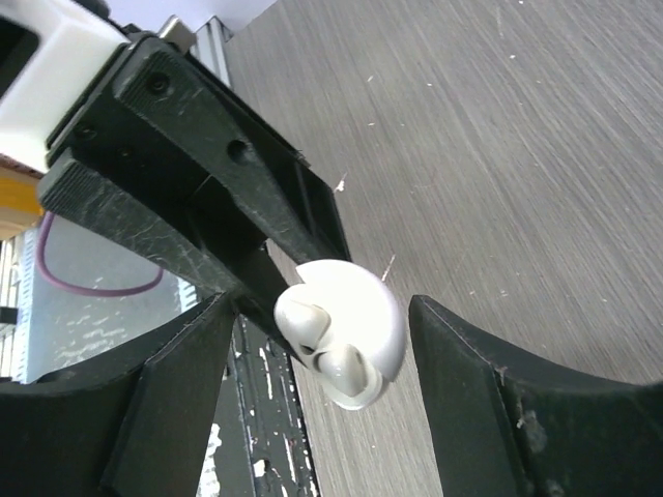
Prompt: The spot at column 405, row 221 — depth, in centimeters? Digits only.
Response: 35.8

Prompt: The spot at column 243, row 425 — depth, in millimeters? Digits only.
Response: 382

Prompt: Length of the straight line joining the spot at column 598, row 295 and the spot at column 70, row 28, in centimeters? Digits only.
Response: 31.6

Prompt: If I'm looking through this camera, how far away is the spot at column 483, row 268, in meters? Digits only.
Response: 0.313

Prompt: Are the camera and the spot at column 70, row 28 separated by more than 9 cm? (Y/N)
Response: Y.

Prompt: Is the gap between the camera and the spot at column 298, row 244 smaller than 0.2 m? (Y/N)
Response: Y.

